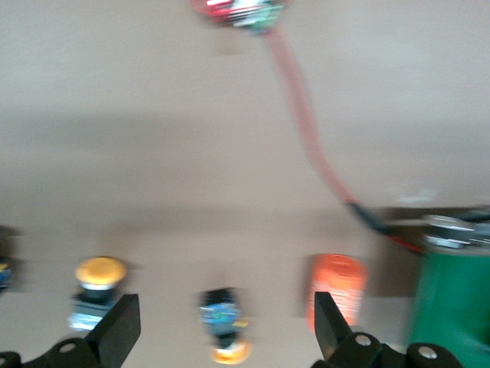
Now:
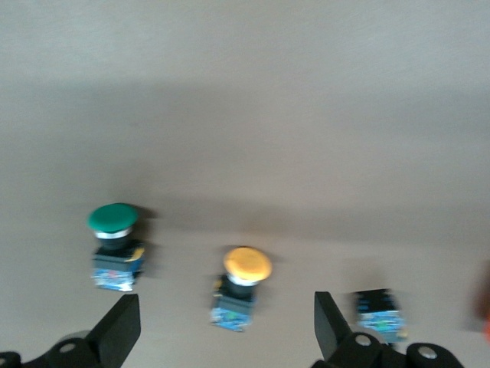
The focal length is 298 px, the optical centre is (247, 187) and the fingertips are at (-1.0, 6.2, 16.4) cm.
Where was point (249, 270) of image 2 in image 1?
[100, 275]
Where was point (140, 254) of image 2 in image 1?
[3, 269]
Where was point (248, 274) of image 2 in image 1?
[97, 279]
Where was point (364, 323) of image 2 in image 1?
[207, 316]
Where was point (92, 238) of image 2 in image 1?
out of view
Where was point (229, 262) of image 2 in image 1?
[82, 270]
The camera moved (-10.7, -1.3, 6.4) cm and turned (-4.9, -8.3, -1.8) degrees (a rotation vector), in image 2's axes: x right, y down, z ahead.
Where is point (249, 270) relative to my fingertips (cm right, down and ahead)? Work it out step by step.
Match in image 1: (100, 275)
Lens distortion: small
With the camera's turn undone = (100, 275) rotated by (4.9, 8.3, 1.8) degrees = (151, 240)
Parallax in x = 151 - 249 = -98 px
Pixels from centre = 151 - 247 = -96 px
Depth = (focal length · move right - pixels from centre · move ahead) / parallax = (298 · (-10.7) - (-96) · 6.4) / (-98) = (-3188.6 - (-614.4)) / (-98) = -2574.2 / (-98) = 26.3 cm
Right of the camera = (x - centre x) · depth / focal length = (249 - 247) · 26.3 / 298 = 0.2 cm
Down from the camera = (y - centre y) · depth / focal length = (270 - 187) · 26.3 / 298 = 7.3 cm
Offset = (right, down, depth) - fingertips = (0.2, 7.3, 26.3) - (-1.0, 6.2, 16.4) = (1.2, 1.1, 9.9) cm
Between the fingers? no
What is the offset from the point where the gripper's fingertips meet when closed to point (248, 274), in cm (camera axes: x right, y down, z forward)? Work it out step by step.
Match in image 1: (97, 279)
Lens distortion: small
With the camera's turn undone = (97, 279) rotated by (4.9, 8.3, 1.8) degrees = (148, 244)
Parallax in x = 148 - 248 = -100 px
Pixels from centre = 148 - 247 = -99 px
Depth = (focal length · move right - pixels from centre · move ahead) / parallax = (298 · (-10.7) - (-99) · 6.4) / (-100) = (-3188.6 - (-633.6)) / (-100) = -2555 / (-100) = 25.6 cm
Right of the camera = (x - centre x) · depth / focal length = (248 - 247) · 25.6 / 298 = 0.1 cm
Down from the camera = (y - centre y) · depth / focal length = (274 - 187) · 25.6 / 298 = 7.5 cm
Offset = (right, down, depth) - fingertips = (0.1, 7.5, 25.6) - (-1.0, 6.2, 16.4) = (1.1, 1.3, 9.2) cm
Between the fingers? no
